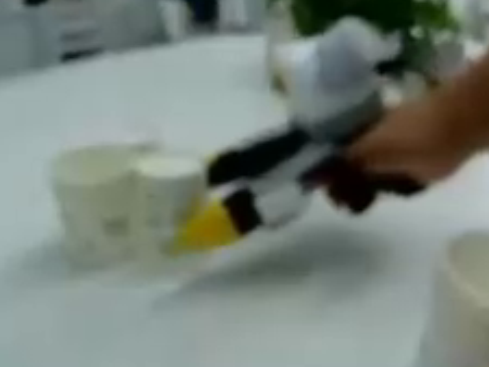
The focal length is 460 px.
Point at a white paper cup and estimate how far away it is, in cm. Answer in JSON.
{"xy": [92, 176], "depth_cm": 35.3}
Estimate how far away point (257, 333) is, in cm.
30.1
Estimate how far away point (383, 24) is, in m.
0.769
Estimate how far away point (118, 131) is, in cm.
66.0
